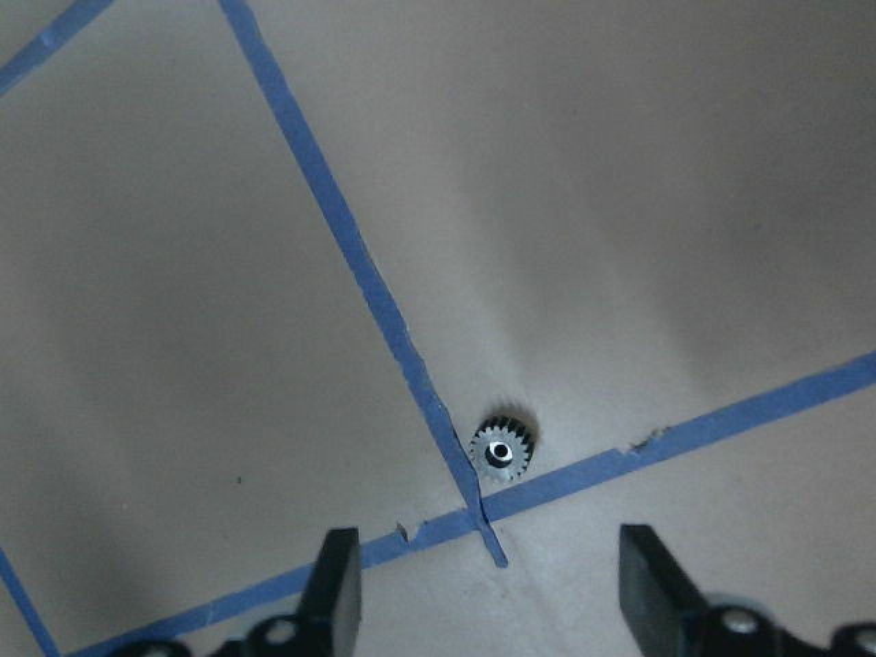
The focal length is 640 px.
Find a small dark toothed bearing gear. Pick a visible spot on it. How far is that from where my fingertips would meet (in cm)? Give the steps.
Where the fingertips would meet: at (487, 557), depth ≈ 16.0 cm
Small dark toothed bearing gear: at (500, 451), depth ≈ 23.4 cm
Ahead = object depth - fingertip depth = 23.4 - 16.0 = 7.4 cm
Right of the fingertips ≈ 1.0 cm
Down from the fingertips ≈ -1.3 cm
Distance = sqrt(ahead^2 + right^2 + down^2) = sqrt(7.4^2 + 1.0^2 + (-1.3)^2) = 7.6 cm
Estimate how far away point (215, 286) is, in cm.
25.4
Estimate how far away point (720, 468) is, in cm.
21.5
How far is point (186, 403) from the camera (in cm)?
26.8
